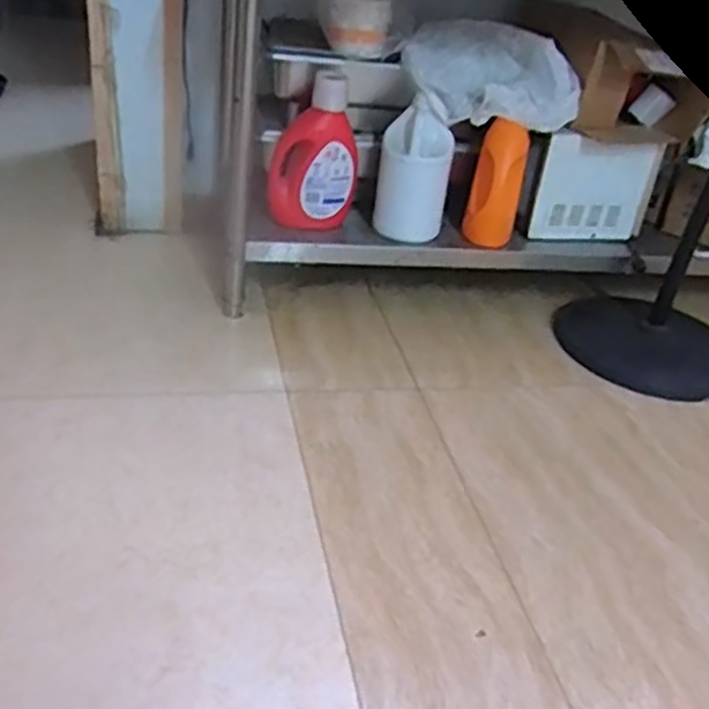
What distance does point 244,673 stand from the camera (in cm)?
95.4

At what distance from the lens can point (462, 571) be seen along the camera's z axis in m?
1.122

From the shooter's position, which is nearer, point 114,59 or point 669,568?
point 669,568

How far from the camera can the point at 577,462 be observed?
4.590ft

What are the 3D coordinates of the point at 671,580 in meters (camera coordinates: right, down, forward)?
(0.486, 0.346, 1.173)

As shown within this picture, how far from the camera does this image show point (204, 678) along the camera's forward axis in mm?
941

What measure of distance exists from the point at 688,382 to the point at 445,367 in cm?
53.1

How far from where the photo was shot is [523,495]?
1.293 m

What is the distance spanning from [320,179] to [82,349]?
0.606 m

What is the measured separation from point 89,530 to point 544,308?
47.81 inches

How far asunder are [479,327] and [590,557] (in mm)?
726

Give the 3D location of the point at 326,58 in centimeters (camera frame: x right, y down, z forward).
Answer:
(-6.0, -62.3, 161.5)

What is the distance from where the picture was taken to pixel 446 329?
178.5 cm

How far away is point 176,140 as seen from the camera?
6.482ft

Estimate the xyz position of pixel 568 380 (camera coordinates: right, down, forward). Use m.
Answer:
(0.464, 0.056, 1.660)

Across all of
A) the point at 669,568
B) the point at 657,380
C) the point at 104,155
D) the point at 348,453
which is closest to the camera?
the point at 669,568

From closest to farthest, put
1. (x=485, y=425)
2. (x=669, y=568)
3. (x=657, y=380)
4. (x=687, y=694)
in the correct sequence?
(x=687, y=694)
(x=669, y=568)
(x=485, y=425)
(x=657, y=380)

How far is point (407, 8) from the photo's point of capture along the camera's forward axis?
1.660 m

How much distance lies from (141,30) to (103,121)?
0.834 feet

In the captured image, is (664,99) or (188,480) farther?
(664,99)

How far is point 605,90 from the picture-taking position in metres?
1.641

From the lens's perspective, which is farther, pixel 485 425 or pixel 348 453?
pixel 485 425

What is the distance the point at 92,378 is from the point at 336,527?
1.908 ft
